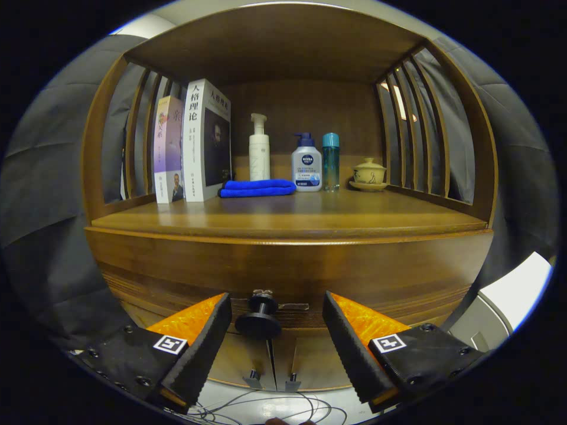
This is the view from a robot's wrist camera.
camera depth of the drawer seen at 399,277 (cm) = 13.7
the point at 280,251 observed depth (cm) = 13.6
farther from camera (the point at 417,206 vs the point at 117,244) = point at 417,206
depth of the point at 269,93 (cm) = 44.2
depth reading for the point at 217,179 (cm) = 36.5
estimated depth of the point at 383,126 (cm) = 43.0
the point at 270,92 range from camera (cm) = 44.1
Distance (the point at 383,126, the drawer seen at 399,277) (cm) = 47.9
